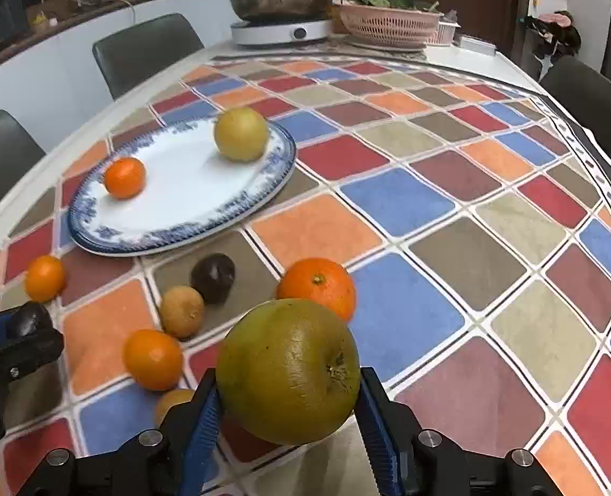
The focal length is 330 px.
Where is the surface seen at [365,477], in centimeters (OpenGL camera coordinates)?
(2.8, -9.9, -11.7)

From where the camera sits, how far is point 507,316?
170 mm

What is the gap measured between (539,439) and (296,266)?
161 mm

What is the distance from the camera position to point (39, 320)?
12.6 centimetres

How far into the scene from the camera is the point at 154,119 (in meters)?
0.407

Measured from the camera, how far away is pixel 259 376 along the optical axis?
8.4 centimetres

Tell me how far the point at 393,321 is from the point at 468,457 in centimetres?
10.8

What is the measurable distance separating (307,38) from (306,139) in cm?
48.0

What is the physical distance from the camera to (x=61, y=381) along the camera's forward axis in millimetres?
149

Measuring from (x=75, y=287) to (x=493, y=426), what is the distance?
0.927 feet

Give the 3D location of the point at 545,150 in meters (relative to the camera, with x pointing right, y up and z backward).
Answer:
(0.300, 0.132, -0.322)

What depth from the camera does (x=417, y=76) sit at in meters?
0.485

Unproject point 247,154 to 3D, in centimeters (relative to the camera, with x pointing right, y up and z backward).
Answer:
(-4.8, 8.0, -26.9)

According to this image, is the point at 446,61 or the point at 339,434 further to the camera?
the point at 446,61

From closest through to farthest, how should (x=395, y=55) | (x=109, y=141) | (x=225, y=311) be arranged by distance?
(x=225, y=311) < (x=109, y=141) < (x=395, y=55)

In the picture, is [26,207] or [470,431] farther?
[26,207]

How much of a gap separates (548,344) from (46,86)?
1.260 meters

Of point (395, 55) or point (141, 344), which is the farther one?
point (395, 55)

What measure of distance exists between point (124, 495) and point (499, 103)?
0.585 metres

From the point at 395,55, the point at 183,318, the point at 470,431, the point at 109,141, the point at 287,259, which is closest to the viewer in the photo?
the point at 470,431

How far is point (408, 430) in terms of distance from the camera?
0.243 ft

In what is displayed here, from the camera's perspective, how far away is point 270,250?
0.213 metres

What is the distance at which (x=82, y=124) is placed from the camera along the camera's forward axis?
0.903 meters
